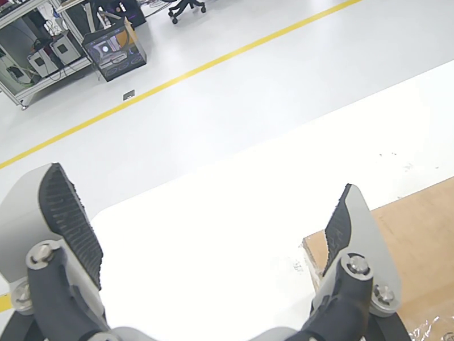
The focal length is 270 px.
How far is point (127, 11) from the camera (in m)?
3.488
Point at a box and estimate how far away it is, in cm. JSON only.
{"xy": [115, 52], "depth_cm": 261.8}
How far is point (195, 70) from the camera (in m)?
2.247
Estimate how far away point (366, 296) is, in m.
0.077
